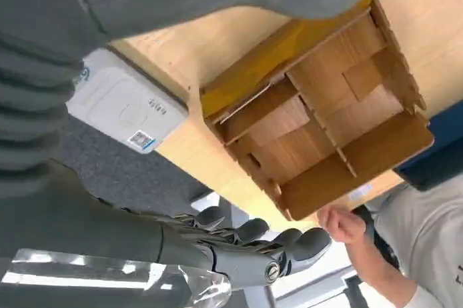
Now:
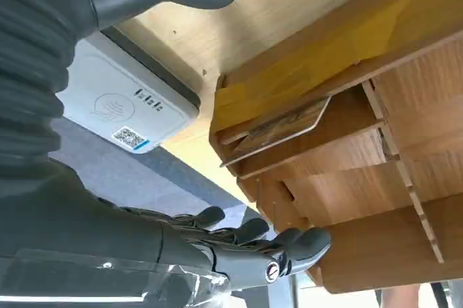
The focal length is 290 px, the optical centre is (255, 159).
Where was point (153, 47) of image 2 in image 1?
[155, 74]
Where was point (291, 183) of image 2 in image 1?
[257, 153]
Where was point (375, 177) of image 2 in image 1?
[307, 135]
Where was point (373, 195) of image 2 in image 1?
[309, 150]
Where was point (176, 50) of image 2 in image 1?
[170, 74]
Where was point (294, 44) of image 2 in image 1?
[244, 61]
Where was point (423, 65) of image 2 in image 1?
[313, 60]
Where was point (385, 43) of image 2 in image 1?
[292, 51]
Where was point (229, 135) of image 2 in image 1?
[216, 117]
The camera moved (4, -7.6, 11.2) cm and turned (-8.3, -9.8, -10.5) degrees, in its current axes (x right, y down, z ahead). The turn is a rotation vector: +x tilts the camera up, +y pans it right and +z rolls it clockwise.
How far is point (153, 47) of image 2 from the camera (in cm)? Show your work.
Same point in image 1: (155, 74)
Lens distortion: small
Corrected for the turn = (155, 74) rotated by (8.3, 9.8, 10.5) degrees = (225, 18)
Parallax in x = 225 - 153 = 72 px
Pixels from centre = 225 - 255 = -30 px
Depth = (focal length * move right - pixels from centre * move ahead) / parallax = (290 * 4 - (-30) * 11.2) / 72 = (1160 - (-336)) / 72 = 1496 / 72 = 20.8 cm
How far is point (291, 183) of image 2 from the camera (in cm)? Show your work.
Same point in image 1: (257, 153)
Lens distortion: small
Corrected for the turn = (257, 153) rotated by (8.3, 9.8, 10.5) degrees = (312, 115)
Parallax in y = 115 - 183 = -68 px
Pixels from centre = 115 - 159 = -44 px
Depth = (focal length * move down - pixels from centre * move ahead) / parallax = (290 * (-7.6) - (-44) * 11.2) / (-68) = (-2204 - (-492.8)) / (-68) = -1711.2 / (-68) = 25.2 cm
